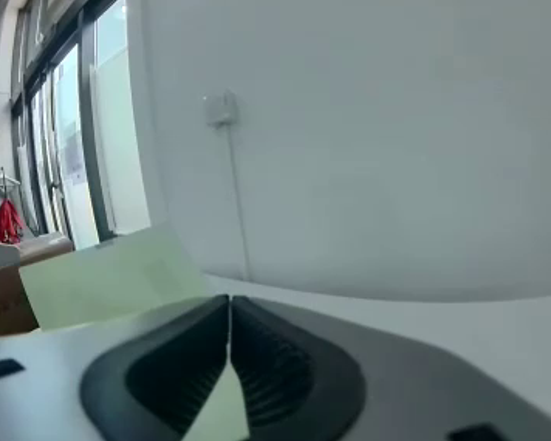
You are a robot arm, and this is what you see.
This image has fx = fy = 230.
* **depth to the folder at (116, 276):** 35.3 centimetres.
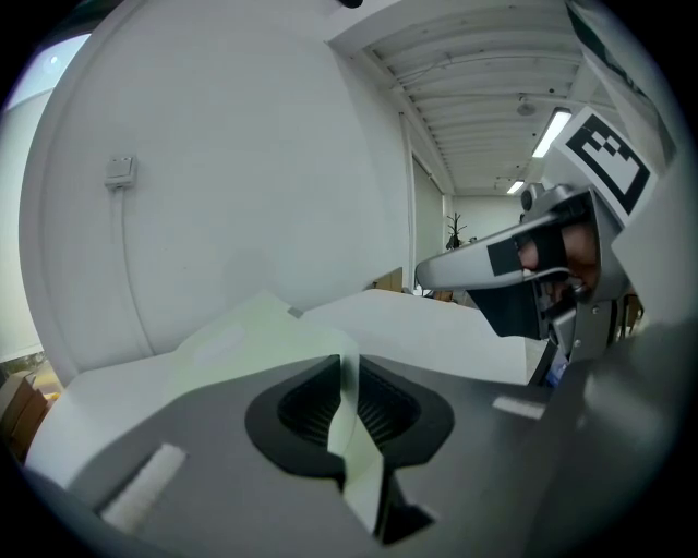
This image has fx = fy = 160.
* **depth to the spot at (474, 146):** 197.1 centimetres.
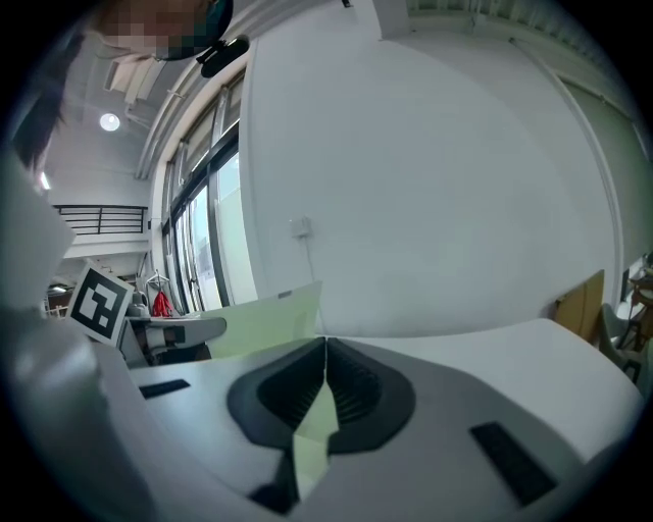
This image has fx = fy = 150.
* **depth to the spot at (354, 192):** 57.9 centimetres.
